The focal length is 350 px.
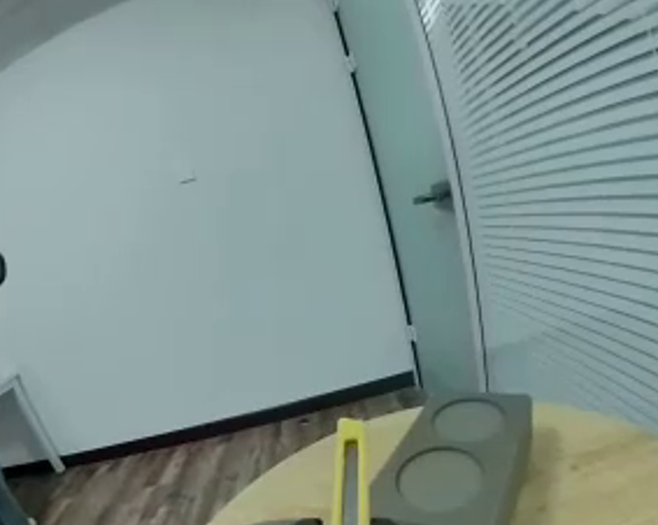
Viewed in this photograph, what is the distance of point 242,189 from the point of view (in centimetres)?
175.6

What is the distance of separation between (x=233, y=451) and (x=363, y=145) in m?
1.725

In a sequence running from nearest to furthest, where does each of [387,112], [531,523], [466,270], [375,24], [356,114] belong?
[531,523] < [466,270] < [375,24] < [387,112] < [356,114]

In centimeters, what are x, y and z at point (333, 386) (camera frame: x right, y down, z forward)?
(2.3, 69.6, 188.2)

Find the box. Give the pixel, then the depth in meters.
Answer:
(452, 456), 0.280 meters

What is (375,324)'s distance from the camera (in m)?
1.840

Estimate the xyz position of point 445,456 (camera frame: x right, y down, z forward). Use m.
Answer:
(0.110, 0.178, 0.282)

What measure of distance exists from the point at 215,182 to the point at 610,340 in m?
1.723

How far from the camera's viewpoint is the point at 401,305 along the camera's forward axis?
5.995ft

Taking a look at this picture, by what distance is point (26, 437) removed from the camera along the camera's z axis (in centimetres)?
180.7

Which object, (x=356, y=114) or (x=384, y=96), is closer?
(x=384, y=96)

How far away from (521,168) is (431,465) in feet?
1.782

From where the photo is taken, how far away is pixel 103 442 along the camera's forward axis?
188.3 cm

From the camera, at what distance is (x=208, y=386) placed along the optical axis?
186.3cm

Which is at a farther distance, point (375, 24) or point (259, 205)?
point (259, 205)

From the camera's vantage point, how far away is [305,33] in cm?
165.4

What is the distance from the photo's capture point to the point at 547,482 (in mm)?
277

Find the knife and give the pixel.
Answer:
(349, 507)

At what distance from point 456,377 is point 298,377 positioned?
958mm
